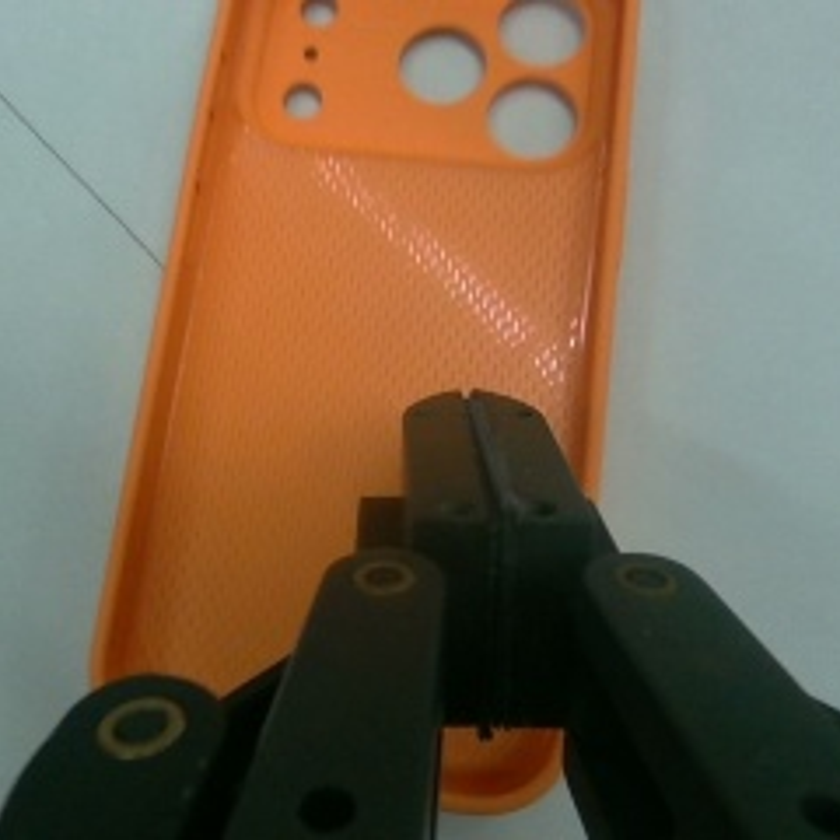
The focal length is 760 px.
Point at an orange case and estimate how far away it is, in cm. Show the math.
Pixel: (390, 267)
Edge pixels: (159, 322), (608, 364)
Apparent span = √((608 - 159)² + (364 - 322)²) = 451 px
Actual span ≈ 7.8 cm
Depth = focal length × actual span / apparent span = 760 × 7.8 / 451 = 13.1 cm
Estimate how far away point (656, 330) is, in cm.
13.2
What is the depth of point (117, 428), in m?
0.134
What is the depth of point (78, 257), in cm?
14.1
